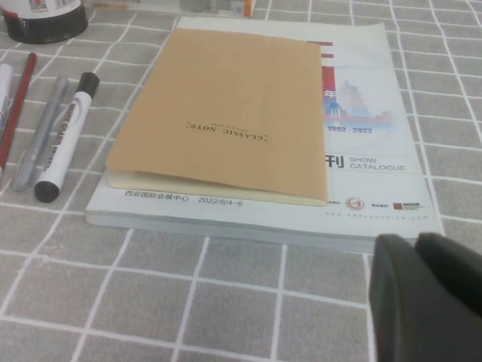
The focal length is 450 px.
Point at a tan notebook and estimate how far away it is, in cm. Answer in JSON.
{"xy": [224, 120], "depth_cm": 33.0}
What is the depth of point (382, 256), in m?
0.11
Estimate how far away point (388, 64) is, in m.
0.42
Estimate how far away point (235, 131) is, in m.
0.32
